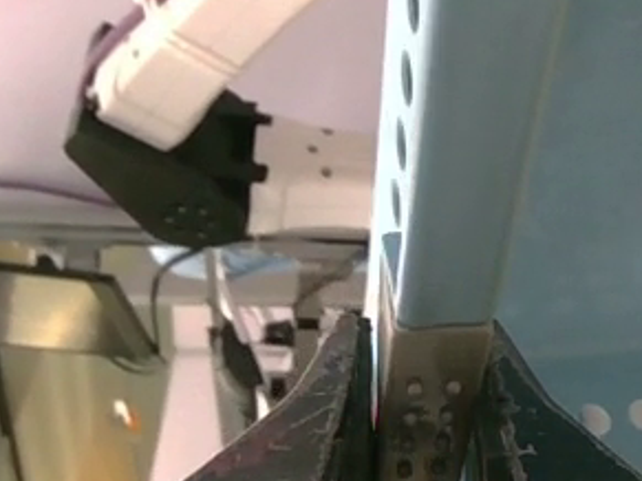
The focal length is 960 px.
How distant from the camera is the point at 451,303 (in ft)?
0.348

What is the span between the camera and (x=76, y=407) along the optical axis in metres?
4.857

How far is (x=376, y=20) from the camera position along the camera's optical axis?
2.999 feet

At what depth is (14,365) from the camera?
191.24 inches

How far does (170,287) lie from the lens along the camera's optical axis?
43.53 inches

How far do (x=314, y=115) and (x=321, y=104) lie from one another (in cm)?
1.4

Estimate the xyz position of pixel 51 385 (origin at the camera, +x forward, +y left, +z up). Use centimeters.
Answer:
(491.9, 128.3, -69.6)

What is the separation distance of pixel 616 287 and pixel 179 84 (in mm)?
369

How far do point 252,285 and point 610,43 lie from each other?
2.873ft

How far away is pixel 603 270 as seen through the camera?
0.696ft

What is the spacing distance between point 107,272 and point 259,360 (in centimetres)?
20.7

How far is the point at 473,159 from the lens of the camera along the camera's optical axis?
3.69 inches

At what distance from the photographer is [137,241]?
1051 millimetres

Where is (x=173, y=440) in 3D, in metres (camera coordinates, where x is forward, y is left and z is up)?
(4.318, 0.618, -0.860)

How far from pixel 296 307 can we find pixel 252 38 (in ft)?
1.941

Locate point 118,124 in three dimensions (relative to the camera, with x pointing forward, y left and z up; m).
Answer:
(0.567, 0.114, 0.067)

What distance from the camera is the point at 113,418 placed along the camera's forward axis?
4718 millimetres

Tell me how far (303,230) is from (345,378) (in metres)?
0.538
